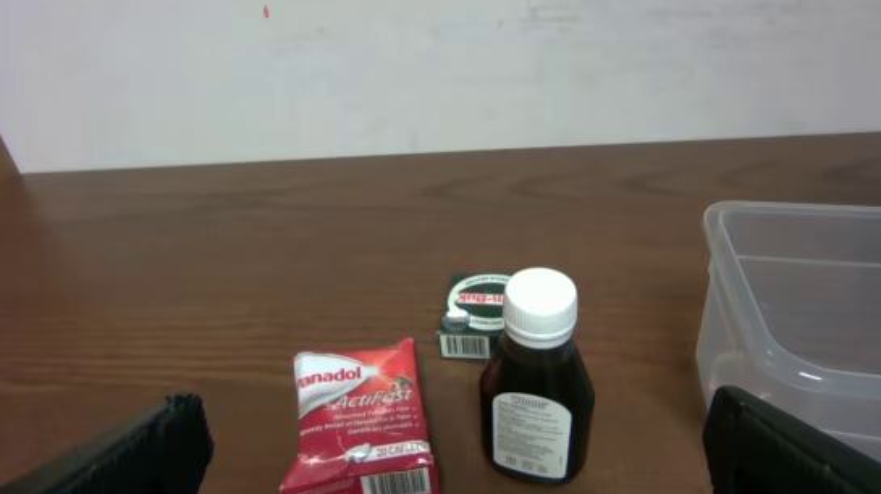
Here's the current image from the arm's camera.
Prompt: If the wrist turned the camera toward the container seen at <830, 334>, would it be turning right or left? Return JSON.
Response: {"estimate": "right"}

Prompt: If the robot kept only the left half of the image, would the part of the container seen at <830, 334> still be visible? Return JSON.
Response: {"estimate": "no"}

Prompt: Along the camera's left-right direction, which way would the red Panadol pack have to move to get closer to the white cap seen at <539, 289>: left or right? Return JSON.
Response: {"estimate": "right"}

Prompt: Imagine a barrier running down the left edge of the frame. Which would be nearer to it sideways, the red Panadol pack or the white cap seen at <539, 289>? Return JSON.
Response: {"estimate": "the red Panadol pack"}

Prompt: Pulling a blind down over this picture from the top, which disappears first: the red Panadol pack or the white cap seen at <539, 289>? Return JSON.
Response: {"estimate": "the white cap"}

